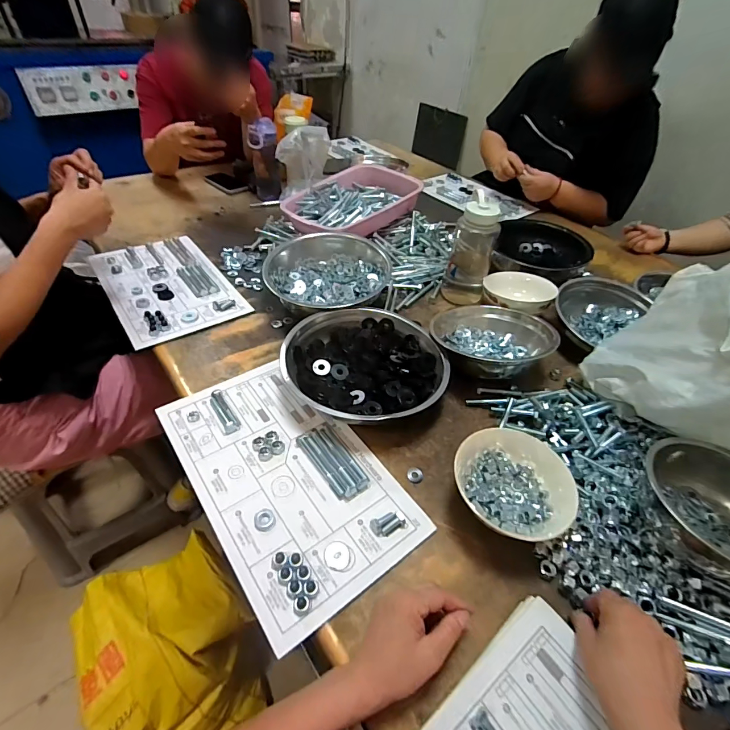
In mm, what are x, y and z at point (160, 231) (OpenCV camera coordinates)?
(-554, -361, 1082)

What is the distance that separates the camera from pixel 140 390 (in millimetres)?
822

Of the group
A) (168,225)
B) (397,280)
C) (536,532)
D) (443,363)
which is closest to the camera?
(536,532)

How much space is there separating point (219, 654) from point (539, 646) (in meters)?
0.759

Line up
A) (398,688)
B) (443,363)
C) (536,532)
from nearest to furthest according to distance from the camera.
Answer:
(398,688), (536,532), (443,363)

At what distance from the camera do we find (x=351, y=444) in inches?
23.23

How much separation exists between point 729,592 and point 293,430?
565mm

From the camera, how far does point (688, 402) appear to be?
48.5cm

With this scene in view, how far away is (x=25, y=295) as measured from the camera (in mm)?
623

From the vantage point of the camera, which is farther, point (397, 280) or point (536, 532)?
point (397, 280)

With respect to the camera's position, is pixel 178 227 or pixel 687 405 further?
pixel 178 227

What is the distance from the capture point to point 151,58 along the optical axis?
50.00 inches

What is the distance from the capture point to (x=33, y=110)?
1.789 meters

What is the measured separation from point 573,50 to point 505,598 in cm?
145.0

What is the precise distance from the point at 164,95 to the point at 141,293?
0.903m

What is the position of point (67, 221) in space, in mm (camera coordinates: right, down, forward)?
(-488, -235, 655)

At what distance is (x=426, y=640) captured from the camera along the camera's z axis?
37.2 cm

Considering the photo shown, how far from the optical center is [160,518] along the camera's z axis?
3.722 ft

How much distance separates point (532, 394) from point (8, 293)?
82.9 centimetres

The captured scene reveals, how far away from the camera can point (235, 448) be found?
57.0cm

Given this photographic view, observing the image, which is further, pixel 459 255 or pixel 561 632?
pixel 459 255

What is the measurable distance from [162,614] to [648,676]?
3.082 feet

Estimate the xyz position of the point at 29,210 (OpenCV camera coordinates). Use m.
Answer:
(-0.663, -0.306, 0.791)
